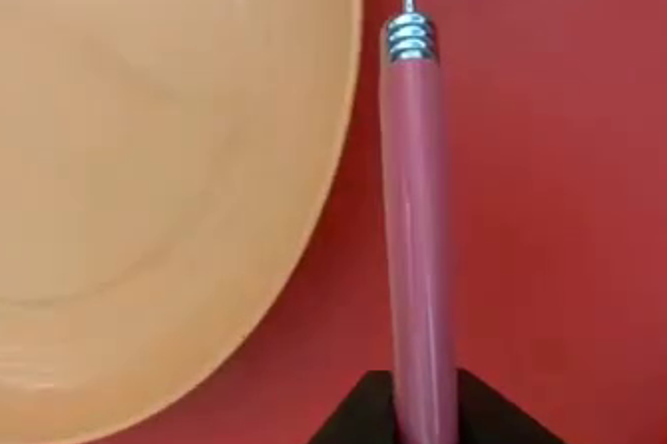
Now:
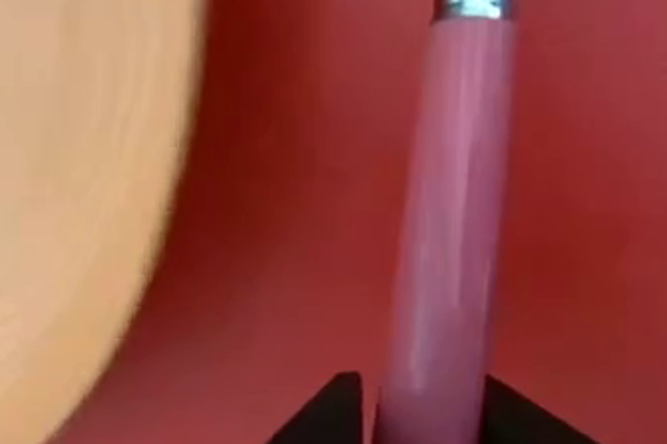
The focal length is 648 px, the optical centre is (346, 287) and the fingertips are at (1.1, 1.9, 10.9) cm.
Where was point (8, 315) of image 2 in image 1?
[157, 306]
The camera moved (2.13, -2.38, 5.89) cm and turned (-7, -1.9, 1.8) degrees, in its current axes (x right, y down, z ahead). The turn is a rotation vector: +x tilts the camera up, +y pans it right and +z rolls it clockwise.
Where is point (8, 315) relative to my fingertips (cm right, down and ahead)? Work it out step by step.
In image 1: (157, 306)
Lens distortion: small
Corrected for the turn = (157, 306) rotated by (7, 1.9, -1.8) degrees = (179, 232)
Parallax in x = 179 - 8 = 171 px
Pixels from centre = 179 - 346 = -167 px
Depth = (focal length * move right - pixels from centre * move ahead) / parallax = (648 * 2.13 - (-167) * 5.89) / 171 = (1380.24 - (-983.63)) / 171 = 2363.87 / 171 = 13.8 cm
Right of the camera = (x - centre x) * depth / focal length = (8 - 346) * 13.8 / 648 = -7.2 cm
Down from the camera = (y - centre y) * depth / focal length = (315 - 287) * 13.8 / 648 = 0.6 cm
From the fingertips = (right, down, depth) - fingertips = (-7.2, 0.6, 13.8) - (1.1, 1.9, 10.9) = (-8.3, -1.3, 2.9) cm
Between the fingers? no
